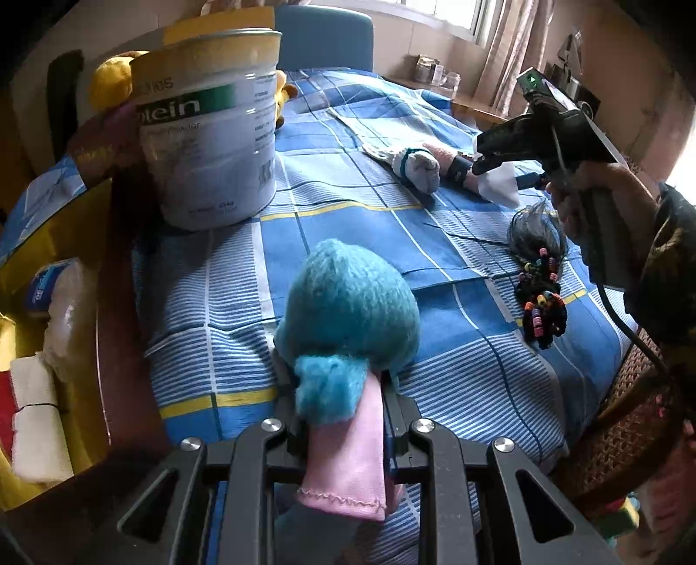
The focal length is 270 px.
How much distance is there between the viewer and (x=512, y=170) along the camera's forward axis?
0.839 feet

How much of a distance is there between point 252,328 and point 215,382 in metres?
0.040

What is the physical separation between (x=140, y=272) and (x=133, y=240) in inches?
1.92

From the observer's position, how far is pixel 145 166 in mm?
173

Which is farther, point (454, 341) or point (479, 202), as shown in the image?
point (479, 202)

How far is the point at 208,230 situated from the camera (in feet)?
0.656

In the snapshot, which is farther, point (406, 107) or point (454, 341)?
point (406, 107)

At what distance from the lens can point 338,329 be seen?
9.3 cm

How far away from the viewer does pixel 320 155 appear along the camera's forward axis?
0.995ft

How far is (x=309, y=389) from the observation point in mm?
80

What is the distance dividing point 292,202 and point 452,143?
0.375 m

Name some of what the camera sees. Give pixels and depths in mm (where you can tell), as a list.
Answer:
- fuzzy teal sock [348, 304]: 91 mm
- blue plaid cloth [357, 226]: 221 mm
- black beaded hairpiece [541, 278]: 175 mm
- tall white powder tin [212, 138]: 142 mm
- yellow box [26, 304]
- sponge [500, 187]: 245 mm

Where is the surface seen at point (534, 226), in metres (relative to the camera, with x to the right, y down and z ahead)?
(0.178, -0.073, 0.199)

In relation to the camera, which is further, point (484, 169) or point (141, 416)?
point (484, 169)

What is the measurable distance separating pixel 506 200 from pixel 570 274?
0.121m

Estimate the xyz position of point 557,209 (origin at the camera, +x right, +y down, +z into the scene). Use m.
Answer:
(0.177, -0.079, 0.161)

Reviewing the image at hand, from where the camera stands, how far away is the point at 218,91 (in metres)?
0.116

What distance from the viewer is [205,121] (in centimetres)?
12.9
